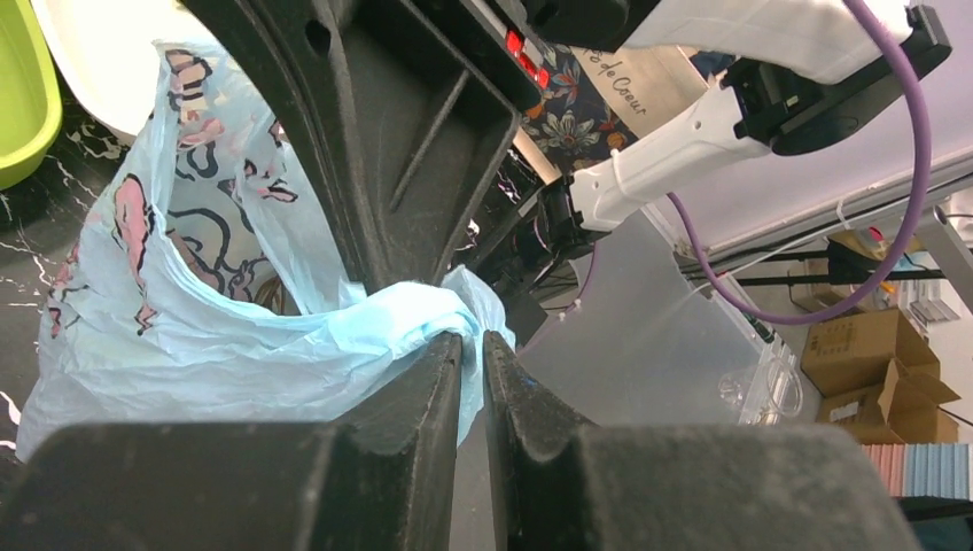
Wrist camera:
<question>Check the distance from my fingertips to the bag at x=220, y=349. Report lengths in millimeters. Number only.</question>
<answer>77</answer>
